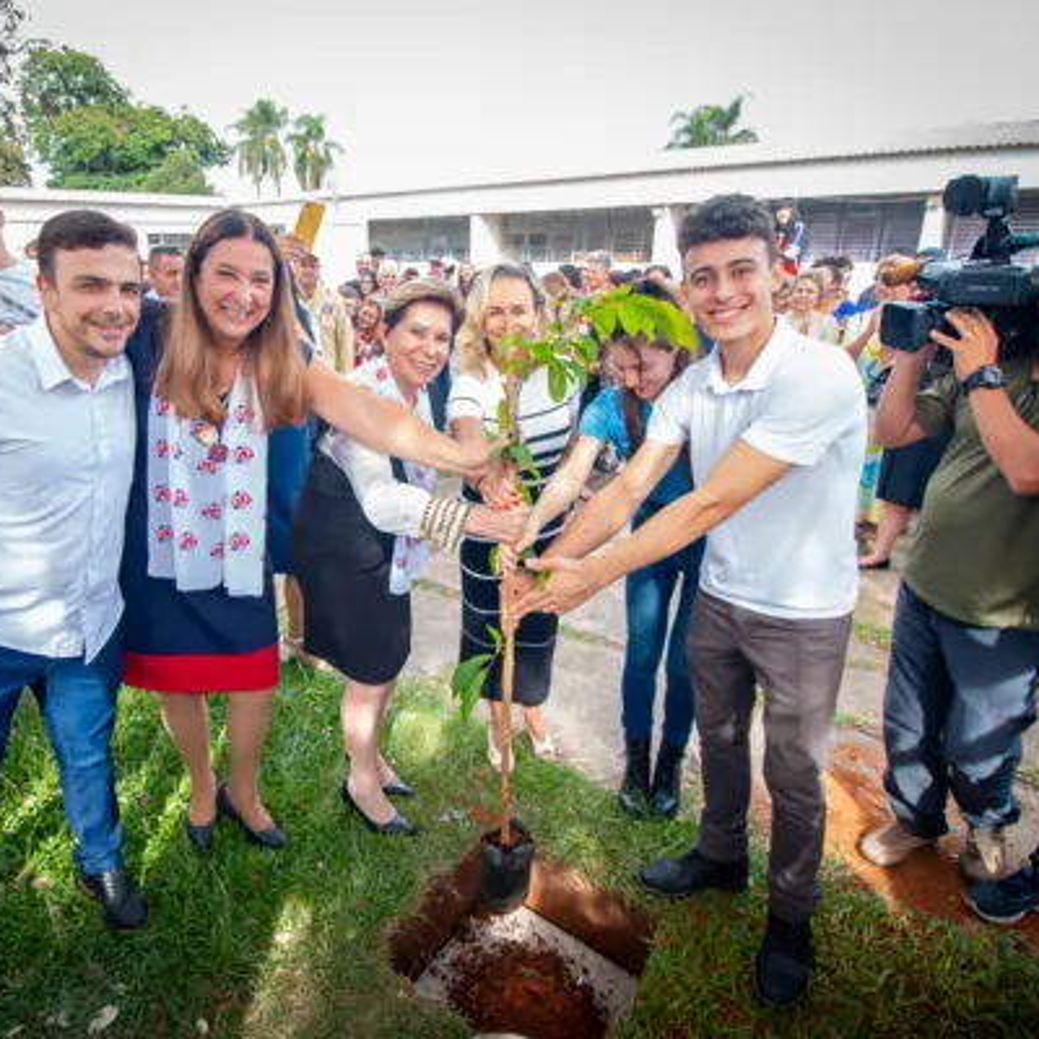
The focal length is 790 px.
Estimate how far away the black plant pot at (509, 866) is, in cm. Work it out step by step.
Opposite edges: (510, 819), (505, 912)
True size ≈ 29.5 cm
Size in the image = sqrt((510 - 505)^2 + (912 - 819)^2) = 93 px
Depth = focal length * true size / size in the image = 790 * 29.5 / 93 = 250.6 cm
